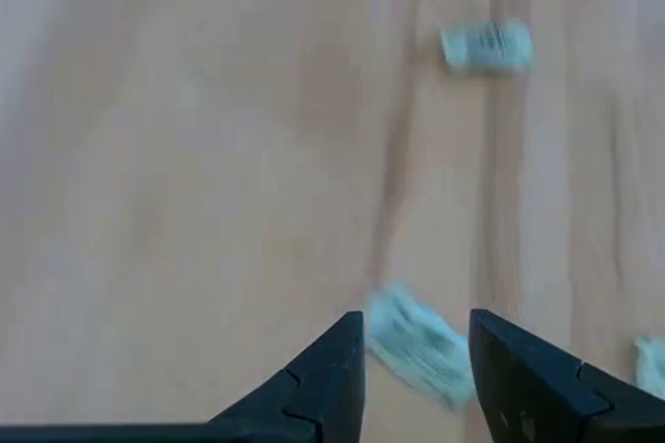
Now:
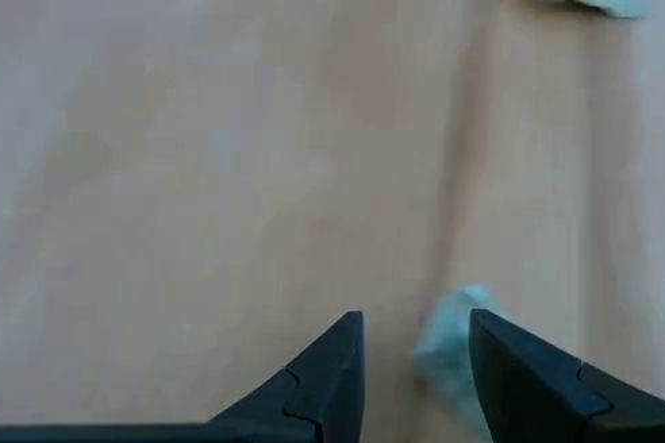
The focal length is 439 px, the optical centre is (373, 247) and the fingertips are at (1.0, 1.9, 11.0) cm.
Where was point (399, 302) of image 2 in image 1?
[346, 301]
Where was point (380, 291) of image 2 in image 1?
[333, 293]
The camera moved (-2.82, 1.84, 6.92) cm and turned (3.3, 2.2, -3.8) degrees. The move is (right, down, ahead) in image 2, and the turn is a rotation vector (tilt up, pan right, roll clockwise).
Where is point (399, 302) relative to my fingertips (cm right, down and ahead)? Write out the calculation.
Same point in image 1: (346, 301)
Lens distortion: small
With the camera's turn undone = (346, 301) rotated by (-3.3, -2.2, 3.8) degrees = (324, 325)
Shift in x = 324 - 399 = -75 px
Pixels from centre = 324 - 373 = -49 px
Depth = (focal length * move right - pixels from centre * move ahead) / shift = (439 * (-2.82) - (-49) * 6.92) / (-75) = (-1237.98 - (-339.08)) / (-75) = -898.9 / (-75) = 12.0 cm
Right of the camera = (x - centre x) * depth / focal length = (399 - 373) * 12.0 / 439 = 0.7 cm
Down from the camera = (y - centre y) * depth / focal length = (302 - 247) * 12.0 / 439 = 1.5 cm
From the fingertips = (right, down, depth) - fingertips = (0.7, 1.5, 12.0) - (1.0, 1.9, 11.0) = (-0.3, -0.4, 1.0) cm
If I closed now, would that point be between the fingertips? maybe
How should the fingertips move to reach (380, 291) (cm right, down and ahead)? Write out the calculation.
Same point in image 1: (333, 293)
Lens distortion: small
With the camera's turn undone = (333, 293) rotated by (-3.3, -2.2, 3.8) degrees = (312, 316)
Shift in x = 312 - 380 = -68 px
Pixels from centre = 312 - 373 = -61 px
Depth = (focal length * move right - pixels from centre * move ahead) / shift = (439 * (-2.82) - (-61) * 6.92) / (-68) = (-1237.98 - (-422.12)) / (-68) = -815.86 / (-68) = 12.0 cm
Right of the camera = (x - centre x) * depth / focal length = (380 - 373) * 12.0 / 439 = 0.2 cm
Down from the camera = (y - centre y) * depth / focal length = (291 - 247) * 12.0 / 439 = 1.2 cm
From the fingertips = (right, down, depth) - fingertips = (0.2, 1.2, 12.0) - (1.0, 1.9, 11.0) = (-0.8, -0.7, 1.0) cm
If I closed now, would that point be between the fingertips? maybe
